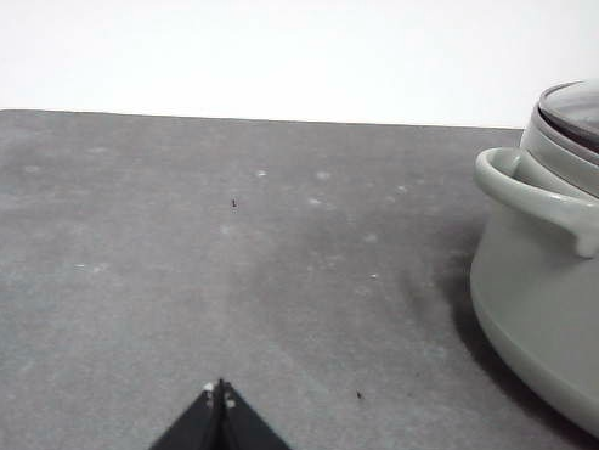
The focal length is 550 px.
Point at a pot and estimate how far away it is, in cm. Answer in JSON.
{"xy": [538, 280], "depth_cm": 26.6}
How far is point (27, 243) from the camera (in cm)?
43.3
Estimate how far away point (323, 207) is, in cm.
50.7
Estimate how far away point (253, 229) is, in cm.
46.7
